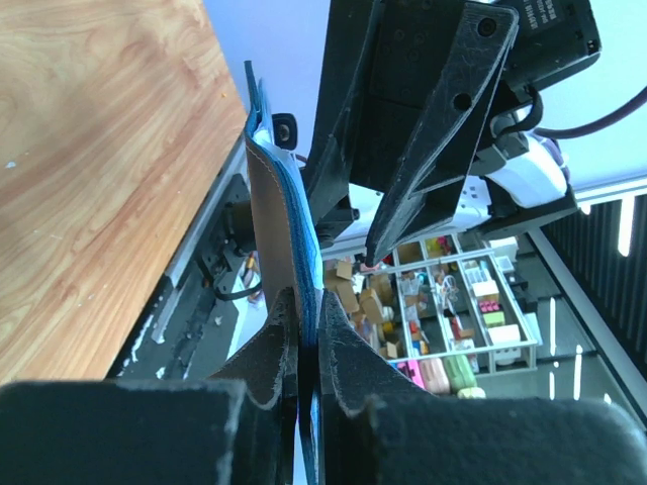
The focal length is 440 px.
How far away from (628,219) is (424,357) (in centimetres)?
219.9

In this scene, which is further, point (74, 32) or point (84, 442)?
point (74, 32)

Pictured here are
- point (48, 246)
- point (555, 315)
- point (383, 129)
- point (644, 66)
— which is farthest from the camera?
point (555, 315)

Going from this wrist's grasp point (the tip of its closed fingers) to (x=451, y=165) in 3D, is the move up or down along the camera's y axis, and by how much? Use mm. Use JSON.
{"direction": "up", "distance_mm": 57}

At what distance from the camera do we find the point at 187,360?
383 millimetres

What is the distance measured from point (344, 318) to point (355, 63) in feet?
0.448

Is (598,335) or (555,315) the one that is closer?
(598,335)

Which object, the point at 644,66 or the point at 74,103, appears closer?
the point at 74,103

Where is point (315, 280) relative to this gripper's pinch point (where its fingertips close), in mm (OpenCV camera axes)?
(3, -9, -36)

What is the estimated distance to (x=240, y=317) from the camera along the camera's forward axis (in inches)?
19.94

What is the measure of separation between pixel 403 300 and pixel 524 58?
4928 mm

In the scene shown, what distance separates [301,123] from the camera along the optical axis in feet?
2.559

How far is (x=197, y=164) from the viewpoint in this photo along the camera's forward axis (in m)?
0.491

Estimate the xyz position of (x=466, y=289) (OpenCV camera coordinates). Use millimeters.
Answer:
(1558, 515, 4795)

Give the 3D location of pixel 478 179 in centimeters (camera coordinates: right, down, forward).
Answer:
(19.2, -7.8, 54.6)

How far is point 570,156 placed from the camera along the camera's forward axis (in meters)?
0.764

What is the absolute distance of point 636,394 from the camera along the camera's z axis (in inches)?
153.53

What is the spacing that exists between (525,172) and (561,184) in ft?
0.268

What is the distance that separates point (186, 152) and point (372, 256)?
35.1cm

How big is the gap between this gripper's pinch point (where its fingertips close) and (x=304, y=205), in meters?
0.041

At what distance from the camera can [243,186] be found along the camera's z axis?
593 mm

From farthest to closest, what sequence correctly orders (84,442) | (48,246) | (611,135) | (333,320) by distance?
(611,135) > (48,246) > (333,320) > (84,442)

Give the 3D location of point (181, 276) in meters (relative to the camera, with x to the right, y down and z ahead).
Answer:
(-0.134, 0.032, 0.409)

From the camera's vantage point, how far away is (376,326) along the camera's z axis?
15.481 ft

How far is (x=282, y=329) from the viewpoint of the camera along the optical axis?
10.4cm

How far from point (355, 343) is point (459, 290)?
505.0cm

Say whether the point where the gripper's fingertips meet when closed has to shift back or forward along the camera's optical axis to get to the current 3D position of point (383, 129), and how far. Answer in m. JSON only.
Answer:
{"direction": "forward", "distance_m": 0.085}
